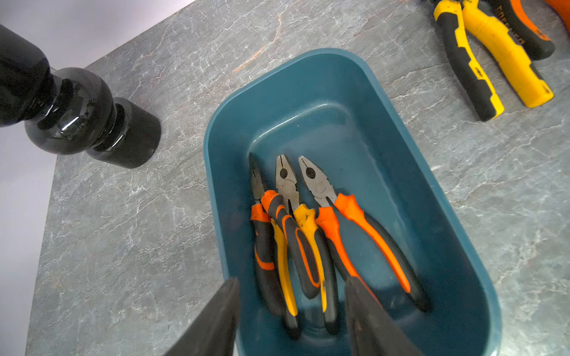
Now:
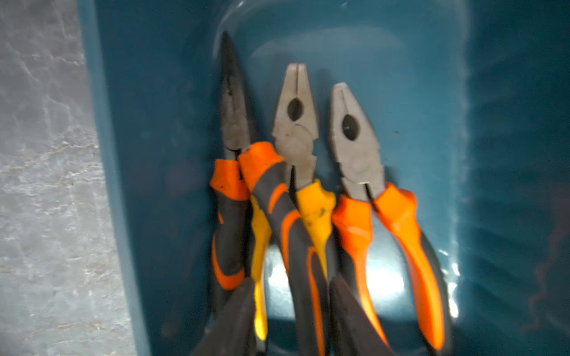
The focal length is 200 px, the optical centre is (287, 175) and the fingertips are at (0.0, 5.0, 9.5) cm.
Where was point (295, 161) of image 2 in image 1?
[289, 196]
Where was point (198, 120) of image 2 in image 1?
[242, 191]
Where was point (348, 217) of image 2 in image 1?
[321, 216]
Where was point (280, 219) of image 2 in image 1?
[281, 219]
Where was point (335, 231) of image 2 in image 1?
[319, 228]
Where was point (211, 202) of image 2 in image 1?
[252, 231]
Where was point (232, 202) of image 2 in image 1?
[261, 223]
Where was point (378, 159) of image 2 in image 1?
[328, 183]
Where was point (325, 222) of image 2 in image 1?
[311, 223]
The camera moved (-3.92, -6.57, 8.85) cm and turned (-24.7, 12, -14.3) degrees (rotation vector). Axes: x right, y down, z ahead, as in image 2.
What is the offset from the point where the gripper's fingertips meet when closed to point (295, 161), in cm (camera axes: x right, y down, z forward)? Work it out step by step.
Match in image 1: (289, 196)
Lens distortion: small
Without the rotation = (289, 196) rotated by (24.7, -12, 14.3) degrees = (251, 102)
Parallax in y = 102 − 161 = -59 px
Pixels from centre = 102 − 175 = -73 px
Depth = (focal length × move down − pixels from centre × move ahead) / parallax = (200 × (-6.57) − (-73) × 8.85) / (-59) = (-1314 − (-646.05)) / (-59) = -667.95 / (-59) = 11.3 cm
Right of the camera = (x − centre x) × depth / focal length = (295 − 287) × 11.3 / 200 = 0.5 cm
Down from the camera = (y − centre y) × depth / focal length = (161 − 175) × 11.3 / 200 = -0.8 cm
Offset = (right, down, depth) − fingertips = (0.5, -0.8, 11.3) − (0.0, 5.0, 9.5) = (0.5, -5.8, 1.8) cm
Between the fingers? no
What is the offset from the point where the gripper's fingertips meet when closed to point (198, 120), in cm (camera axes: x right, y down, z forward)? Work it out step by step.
Match in image 1: (242, 191)
Lens distortion: small, but non-square pixels can throw off triangulation
Estimated depth ≈ 10.5 cm
Right of the camera ≈ -4.7 cm
Down from the camera ≈ -2.7 cm
Offset = (right, down, depth) − fingertips = (-4.7, -2.7, 10.5) − (0.0, 5.0, 9.5) = (-4.7, -7.7, 1.0) cm
Between the fingers? no
